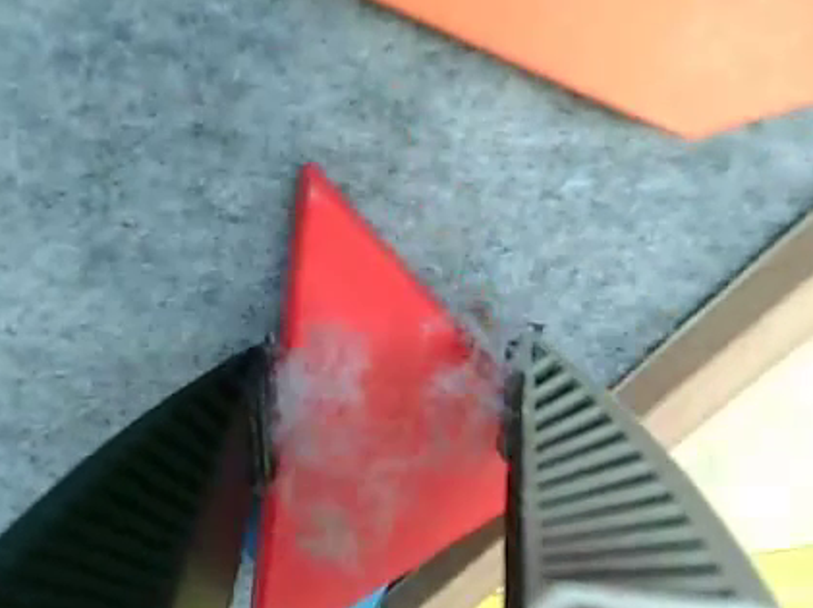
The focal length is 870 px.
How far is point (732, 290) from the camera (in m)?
0.123
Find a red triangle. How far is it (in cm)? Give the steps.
Pixel: (389, 462)
Edge pixels: (276, 413), (497, 438)
Apparent size = sqrt((497 - 276)^2 + (438 - 413)^2) = 222 px
Real size ≈ 3.0 cm
Distance = focal length * real size / apparent size = 870 * 3.0 / 222 = 11.8 cm
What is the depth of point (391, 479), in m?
0.120
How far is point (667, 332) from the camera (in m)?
0.132
